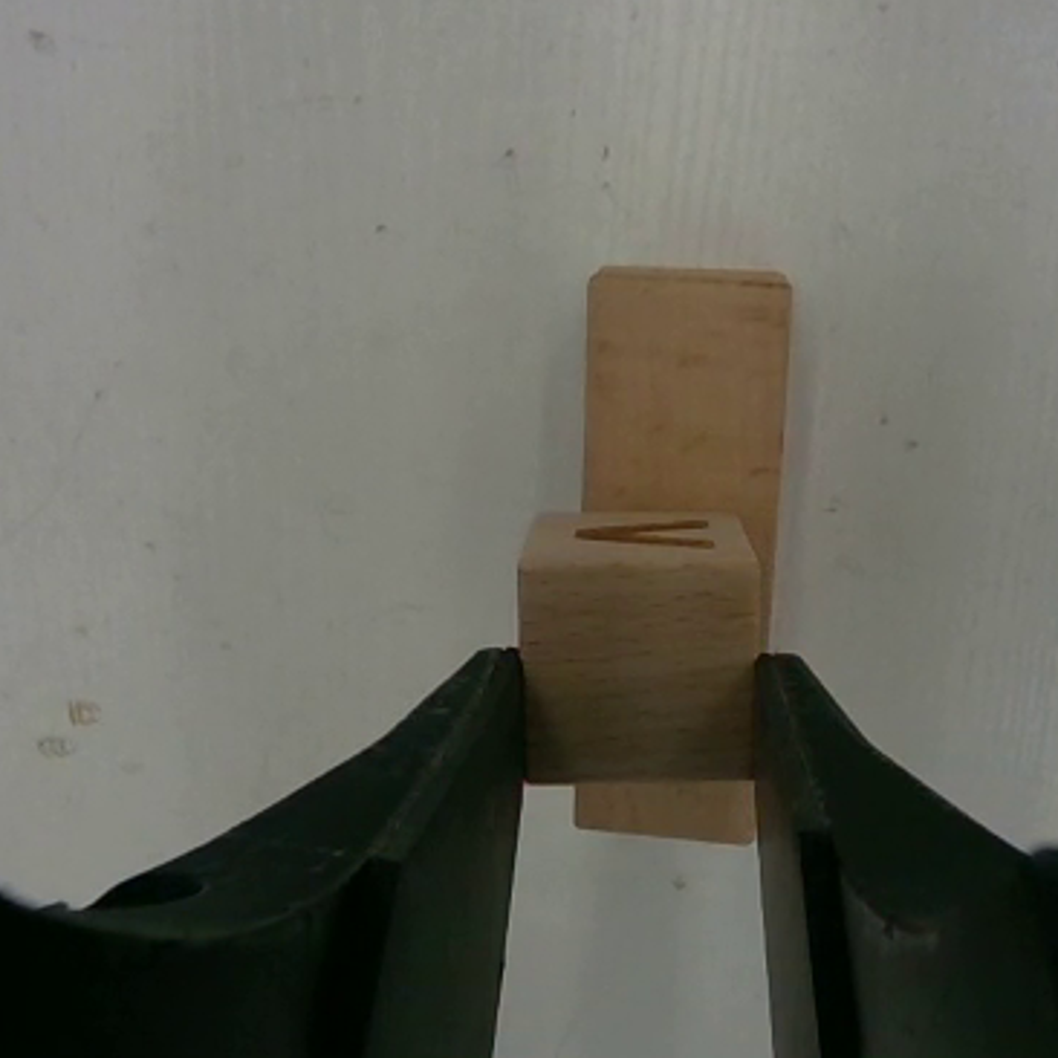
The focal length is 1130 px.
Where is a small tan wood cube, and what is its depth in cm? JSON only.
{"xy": [640, 637], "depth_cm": 14.6}
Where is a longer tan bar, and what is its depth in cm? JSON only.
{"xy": [689, 385], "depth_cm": 16.4}
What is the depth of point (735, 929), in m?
0.232
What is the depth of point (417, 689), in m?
0.226
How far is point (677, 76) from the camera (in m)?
0.194
